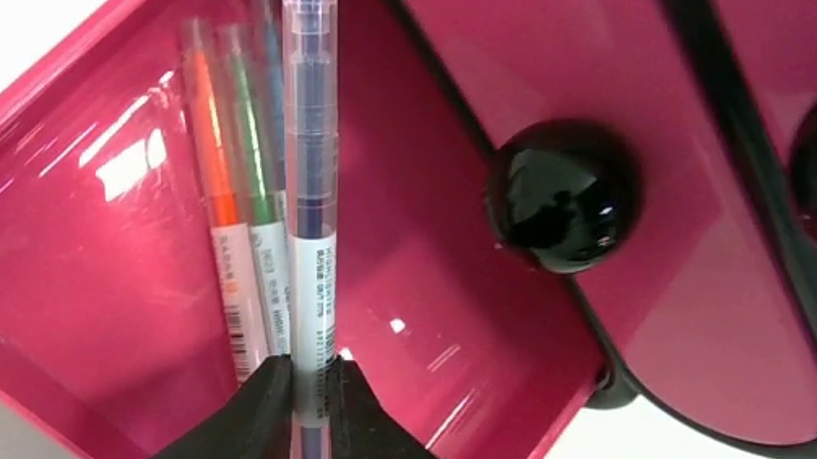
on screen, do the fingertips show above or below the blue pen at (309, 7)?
Below.
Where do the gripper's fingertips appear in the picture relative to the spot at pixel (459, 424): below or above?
Above.
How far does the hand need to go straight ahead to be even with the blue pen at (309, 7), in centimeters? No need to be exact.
2 centimeters.
